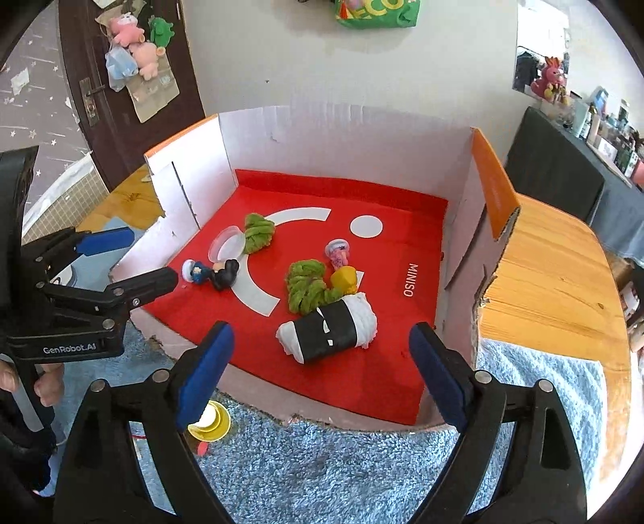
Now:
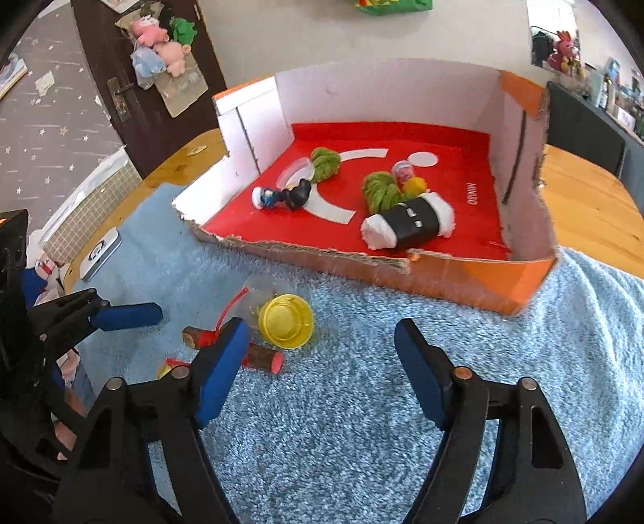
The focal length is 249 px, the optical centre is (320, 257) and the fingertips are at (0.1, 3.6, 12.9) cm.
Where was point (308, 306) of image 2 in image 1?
[225, 408]
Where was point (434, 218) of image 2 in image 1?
[351, 331]
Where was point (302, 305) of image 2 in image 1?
[220, 406]
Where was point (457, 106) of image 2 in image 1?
[416, 165]
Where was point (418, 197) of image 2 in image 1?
[341, 300]
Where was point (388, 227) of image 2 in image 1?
[297, 346]
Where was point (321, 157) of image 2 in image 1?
[253, 228]
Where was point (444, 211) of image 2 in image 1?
[364, 322]
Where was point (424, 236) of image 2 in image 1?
[336, 352]
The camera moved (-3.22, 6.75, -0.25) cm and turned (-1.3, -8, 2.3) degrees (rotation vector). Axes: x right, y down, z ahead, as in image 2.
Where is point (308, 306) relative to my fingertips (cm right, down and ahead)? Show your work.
Same point in image 1: (225, 408)
Lens distortion: too large to triangulate
Estimated depth ~ 14.0 cm
Right of the camera = (x - centre x) * depth / focal length = (308 - 320) * 14.0 / 249 = -0.7 cm
Down from the camera = (y - centre y) * depth / focal length = (306 - 257) * 14.0 / 249 = 2.8 cm
Offset = (right, down, depth) - fingertips = (-0.7, 2.8, 14.0) - (0.1, 3.6, 12.9) = (-0.8, -0.8, 1.1) cm
Between the fingers? maybe
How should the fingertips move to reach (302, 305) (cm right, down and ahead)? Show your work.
Same point in image 1: (220, 406)
Lens distortion: too large to triangulate
Estimated depth ~ 14.0 cm
Right of the camera = (x - centre x) * depth / focal length = (302 - 320) * 14.0 / 249 = -1.0 cm
Down from the camera = (y - centre y) * depth / focal length = (305 - 257) * 14.0 / 249 = 2.7 cm
Offset = (right, down, depth) - fingertips = (-1.0, 2.7, 14.0) - (0.1, 3.6, 12.9) = (-1.1, -0.9, 1.1) cm
Between the fingers? maybe
